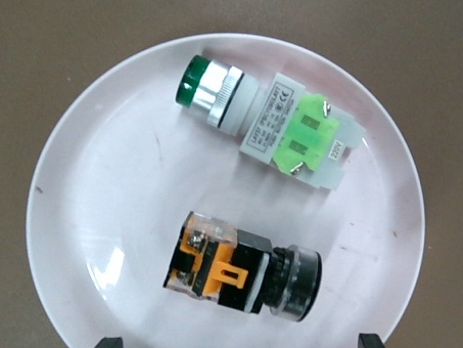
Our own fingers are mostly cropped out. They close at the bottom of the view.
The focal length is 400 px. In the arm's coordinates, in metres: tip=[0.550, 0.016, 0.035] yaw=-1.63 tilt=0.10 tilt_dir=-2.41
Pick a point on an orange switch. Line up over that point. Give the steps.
Orange switch: at (242, 267)
Going straight down, the gripper lands at: (242, 301)
Offset right in the picture ≈ 0.001 m
Offset up in the picture ≈ 0.030 m
Picture right, in the arm's axes = (cos(yaw), sin(yaw)) = (cos(-1.63), sin(-1.63)) = (-0.059, -0.998)
Picture up, in the arm's axes = (-sin(yaw), cos(yaw)) = (0.998, -0.059)
Move = offset right × picture right + offset up × picture up = 0.001 × (-0.059, -0.998) + 0.030 × (0.998, -0.059) = (0.030, -0.003) m
Goal = tip + move = (0.550, 0.016) + (0.030, -0.003) = (0.580, 0.013) m
Distance to move = √(0.030² + (-0.003)²) = 0.030 m
Lined up already (within 0.02 m)? 0.030 ≥ 0.02, so no
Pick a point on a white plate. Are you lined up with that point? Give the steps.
White plate: at (82, 202)
Going straight down, the gripper lands at: (242, 301)
Offset right in the picture ≈ -0.075 m
Offset up in the picture ≈ 0.056 m
Picture right, in the arm's axes = (cos(yaw), sin(yaw)) = (cos(-1.63), sin(-1.63)) = (-0.059, -0.998)
Picture up, in the arm's axes = (-sin(yaw), cos(yaw)) = (0.998, -0.059)
Move = offset right × picture right + offset up × picture up = -0.075 × (-0.059, -0.998) + 0.056 × (0.998, -0.059) = (0.060, 0.072) m
Goal = tip + move = (0.550, 0.016) + (0.060, 0.072) = (0.610, 0.088) m
Distance to move = √(0.060² + 0.072²) = 0.094 m
Lined up (within 0.02 m)? 0.094 ≥ 0.02, so no
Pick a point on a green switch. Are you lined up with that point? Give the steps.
Green switch: at (270, 126)
Going straight down, the gripper lands at: (242, 301)
Offset right in the picture ≈ 0.015 m
Offset up in the picture ≈ 0.090 m
Picture right, in the arm's axes = (cos(yaw), sin(yaw)) = (cos(-1.63), sin(-1.63)) = (-0.059, -0.998)
Picture up, in the arm's axes = (-sin(yaw), cos(yaw)) = (0.998, -0.059)
Move = offset right × picture right + offset up × picture up = 0.015 × (-0.059, -0.998) + 0.090 × (0.998, -0.059) = (0.089, -0.020) m
Goal = tip + move = (0.550, 0.016) + (0.089, -0.020) = (0.639, -0.004) m
Distance to move = √(0.089² + (-0.020)²) = 0.091 m
Lined up (within 0.02 m)? 0.091 ≥ 0.02, so no
